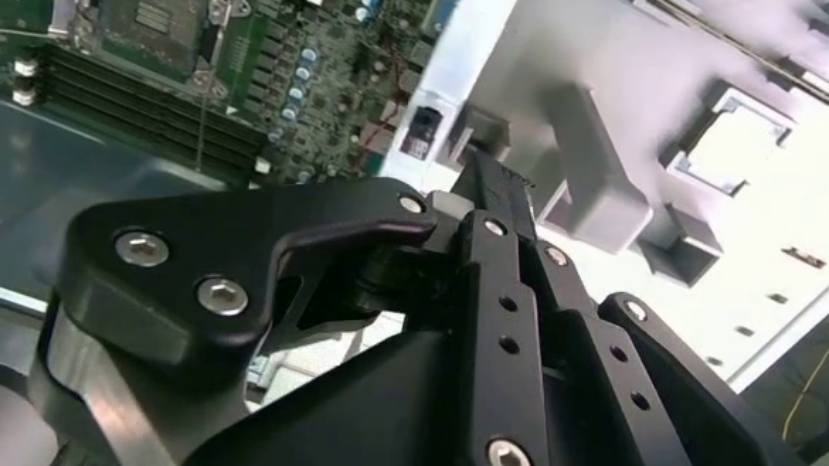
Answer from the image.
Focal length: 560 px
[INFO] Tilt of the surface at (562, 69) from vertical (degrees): 90
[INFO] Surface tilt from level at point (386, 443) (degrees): 84
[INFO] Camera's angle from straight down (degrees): 35
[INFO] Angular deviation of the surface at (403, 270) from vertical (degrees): 68
